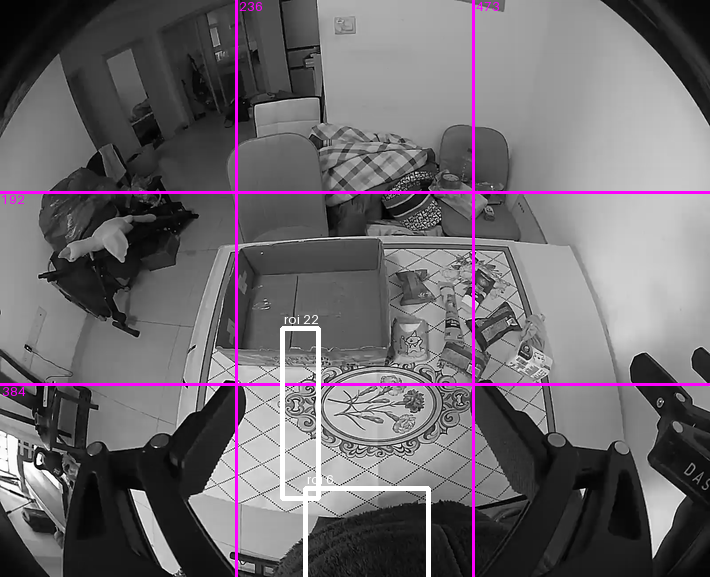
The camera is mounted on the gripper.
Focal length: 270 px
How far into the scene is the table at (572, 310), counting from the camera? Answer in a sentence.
The estimated depth of the table at (572, 310) from the camera is 60.7 centimeters.
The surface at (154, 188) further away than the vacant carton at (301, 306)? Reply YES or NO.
YES
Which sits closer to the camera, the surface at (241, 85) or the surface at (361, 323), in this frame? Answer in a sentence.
Measured from the camera, the closer of the surface at (241, 85) and the surface at (361, 323) is the surface at (361, 323).
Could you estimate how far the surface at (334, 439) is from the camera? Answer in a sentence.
The depth at the surface at (334, 439) is 48.5 centimeters.
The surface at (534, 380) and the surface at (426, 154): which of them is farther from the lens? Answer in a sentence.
Of the two, the surface at (534, 380) and the surface at (426, 154), the farther is the surface at (426, 154).
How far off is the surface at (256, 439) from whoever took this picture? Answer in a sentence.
The surface at (256, 439) sits 48.3 centimeters from the camera.
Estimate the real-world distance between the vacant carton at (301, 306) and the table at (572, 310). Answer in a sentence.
Going straight from the vacant carton at (301, 306) to the table at (572, 310) covers 75.3 centimeters.
